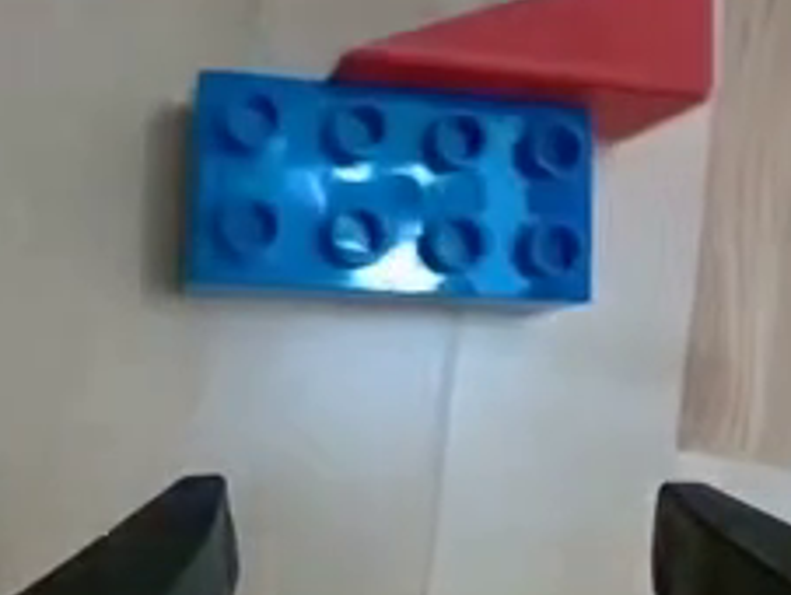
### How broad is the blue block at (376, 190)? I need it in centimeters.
3.2cm

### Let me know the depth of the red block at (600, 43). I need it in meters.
0.180m

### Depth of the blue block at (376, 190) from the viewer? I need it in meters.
0.177m

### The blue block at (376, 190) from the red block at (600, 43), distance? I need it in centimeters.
4.3cm

